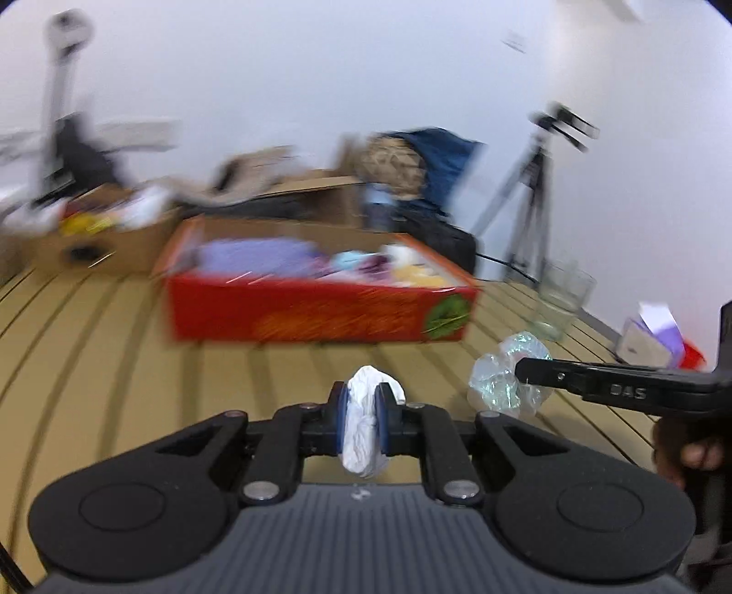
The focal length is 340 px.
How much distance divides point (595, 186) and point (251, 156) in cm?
179.2

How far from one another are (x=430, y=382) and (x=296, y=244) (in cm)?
23.4

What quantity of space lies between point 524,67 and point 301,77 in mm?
957

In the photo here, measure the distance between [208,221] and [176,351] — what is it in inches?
9.44

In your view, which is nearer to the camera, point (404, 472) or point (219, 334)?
point (404, 472)

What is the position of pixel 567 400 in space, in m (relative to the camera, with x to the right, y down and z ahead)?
(0.222, 0.102, 0.312)

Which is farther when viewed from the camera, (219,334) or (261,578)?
(219,334)

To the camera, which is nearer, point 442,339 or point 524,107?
point 442,339

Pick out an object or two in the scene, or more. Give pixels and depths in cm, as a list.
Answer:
- red cardboard box [320, 311]: 31.0 cm
- plastic bag [496, 384]: 23.1 cm
- small tissue pack [649, 334]: 37.3 cm
- crumpled white tissue [363, 434]: 11.6 cm

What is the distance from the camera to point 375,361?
0.322 metres

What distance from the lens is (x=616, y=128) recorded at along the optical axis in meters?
1.308

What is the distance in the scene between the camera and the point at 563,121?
883mm

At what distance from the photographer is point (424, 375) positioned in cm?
31.6

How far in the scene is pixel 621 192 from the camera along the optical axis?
1.364 meters

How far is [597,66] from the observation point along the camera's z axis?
1.189 metres

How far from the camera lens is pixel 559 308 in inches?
16.88

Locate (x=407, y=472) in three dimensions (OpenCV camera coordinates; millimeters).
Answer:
(29, 110, 205)

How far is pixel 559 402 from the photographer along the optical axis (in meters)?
0.306
